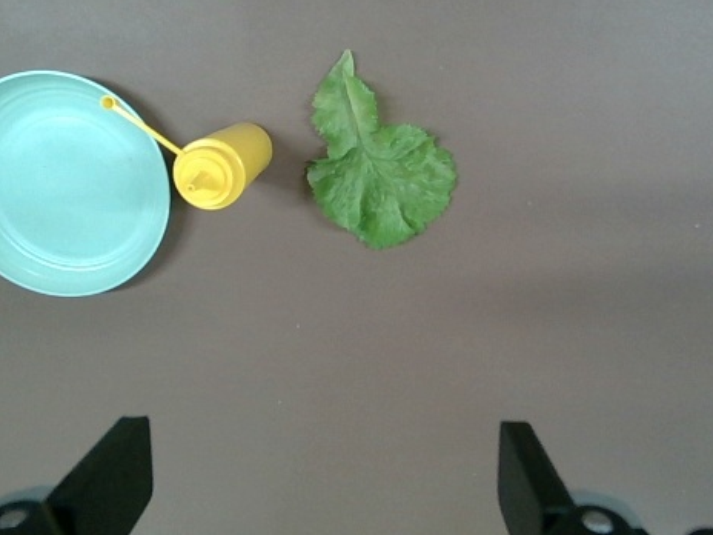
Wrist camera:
Give the end-effector-frame move to the green lettuce leaf, all three parts. Report lengths in cm. Round it.

right 3 cm, up 5 cm, forward 37 cm

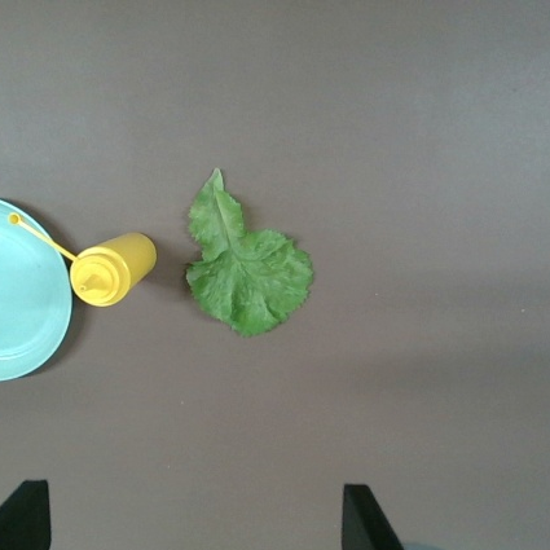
Give the end-effector-frame move to the green lettuce leaf, all three parts. Report lengths in cm. Round it.

right 3 cm, up 5 cm, forward 36 cm

